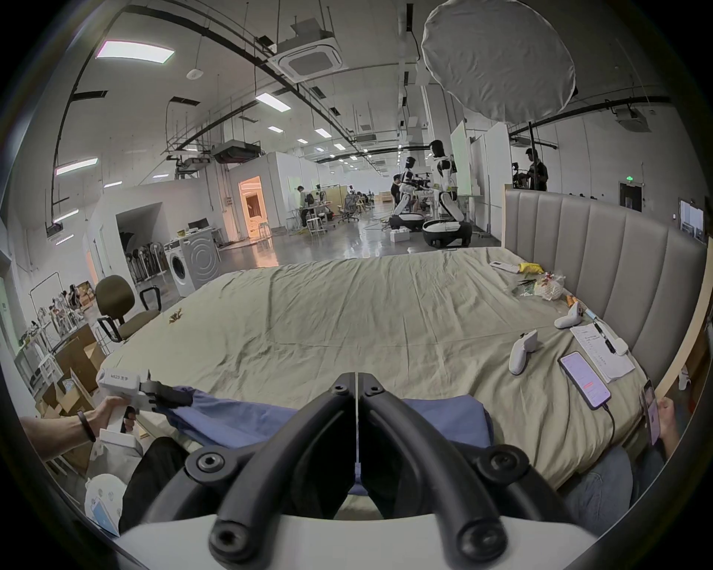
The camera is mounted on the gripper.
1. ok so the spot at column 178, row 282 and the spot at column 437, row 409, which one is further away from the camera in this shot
spot at column 178, row 282
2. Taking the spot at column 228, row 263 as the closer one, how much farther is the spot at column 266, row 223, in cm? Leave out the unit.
251.7
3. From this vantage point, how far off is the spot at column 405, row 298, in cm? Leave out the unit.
71.2
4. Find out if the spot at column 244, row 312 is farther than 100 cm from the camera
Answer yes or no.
no
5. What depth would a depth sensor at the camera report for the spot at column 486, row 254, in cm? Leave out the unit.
99.3
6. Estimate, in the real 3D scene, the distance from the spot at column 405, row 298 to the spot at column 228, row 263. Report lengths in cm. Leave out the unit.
484.3
